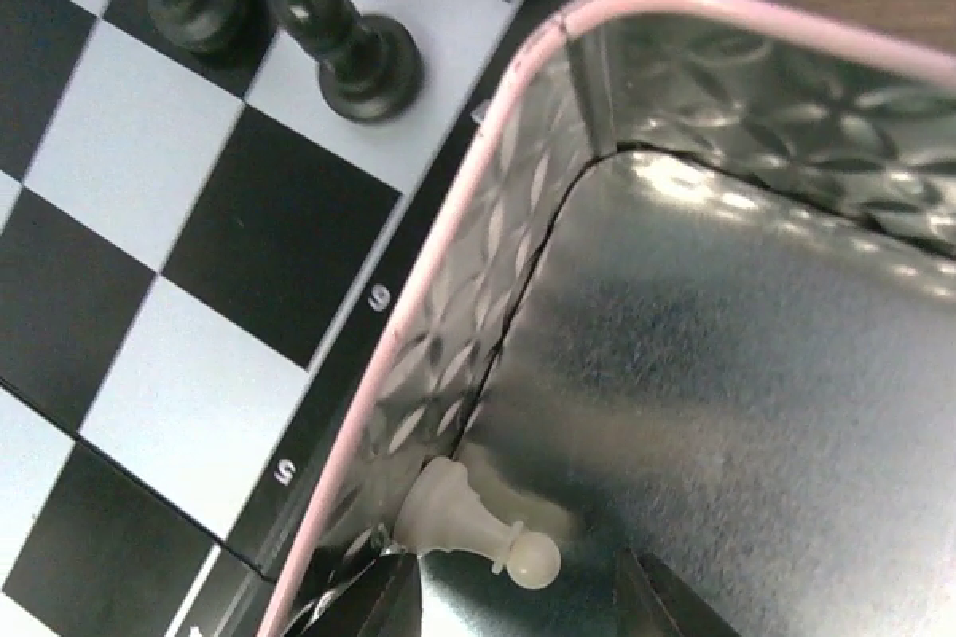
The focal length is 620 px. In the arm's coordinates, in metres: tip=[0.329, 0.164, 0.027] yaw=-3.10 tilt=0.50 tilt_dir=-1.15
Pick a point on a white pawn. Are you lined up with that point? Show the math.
White pawn: at (443, 516)
Going straight down, the gripper lands at: (526, 574)
Gap right in the picture ≈ -0.014 m
Gap up in the picture ≈ 0.010 m
Picture right, in the arm's axes = (cos(yaw), sin(yaw)) = (cos(-3.10), sin(-3.10)) = (-0.999, -0.042)
Picture up, in the arm's axes = (-sin(yaw), cos(yaw)) = (0.042, -0.999)
Move = gap right × picture right + gap up × picture up = -0.014 × (-0.999, -0.042) + 0.010 × (0.042, -0.999) = (0.014, -0.009) m
Target = tip + move = (0.329, 0.164) + (0.014, -0.009) = (0.343, 0.155) m
Length of the move = √(0.014² + (-0.009)²) = 0.017 m
Lined up (within 0.02 m)? 0.017 < 0.02, so yes
